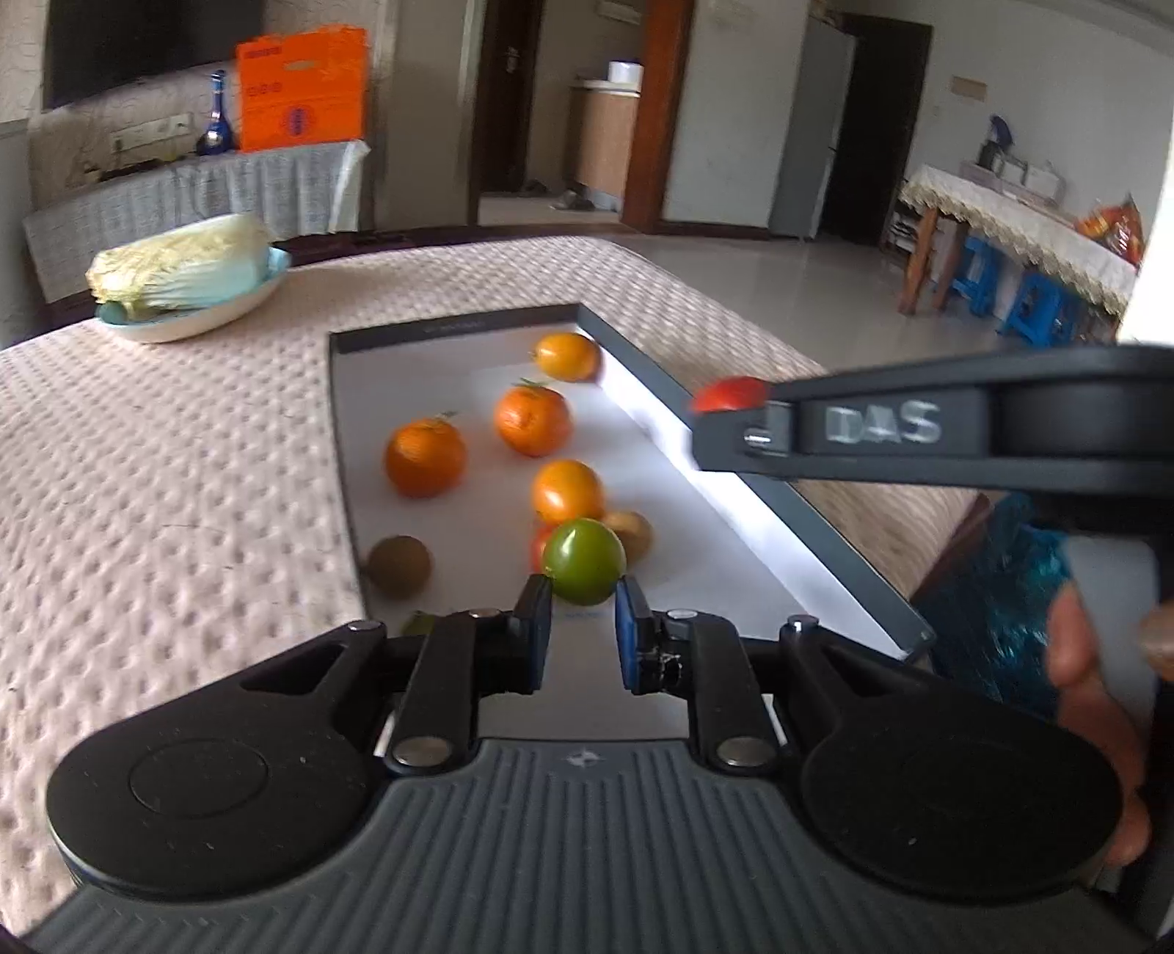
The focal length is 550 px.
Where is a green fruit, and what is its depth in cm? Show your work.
Location: (585, 561)
Edges: (562, 597), (604, 525)
Size in the image = sqrt((604 - 562)^2 + (597 - 525)^2) = 83 px
True size ≈ 2.4 cm
Depth = focal length * true size / size in the image = 550 * 2.4 / 83 = 15.9 cm
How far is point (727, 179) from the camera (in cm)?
265.1
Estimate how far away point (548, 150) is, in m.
3.242
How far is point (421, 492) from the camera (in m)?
0.246
